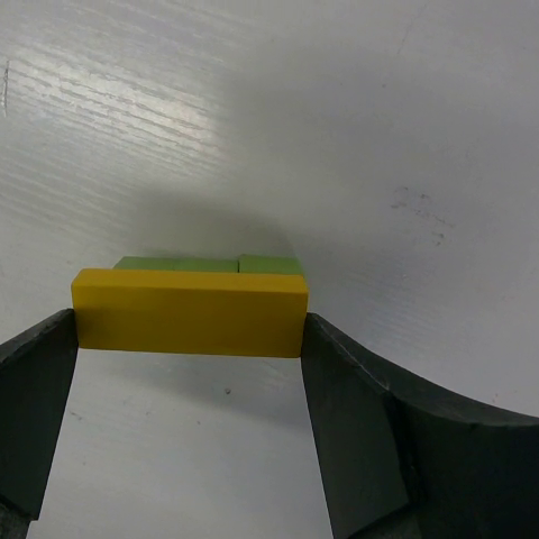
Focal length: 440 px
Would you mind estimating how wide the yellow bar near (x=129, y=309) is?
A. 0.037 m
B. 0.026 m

B

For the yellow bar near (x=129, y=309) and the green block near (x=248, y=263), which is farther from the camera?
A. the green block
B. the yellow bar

A

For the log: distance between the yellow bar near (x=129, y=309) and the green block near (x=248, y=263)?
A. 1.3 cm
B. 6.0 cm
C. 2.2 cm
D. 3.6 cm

B

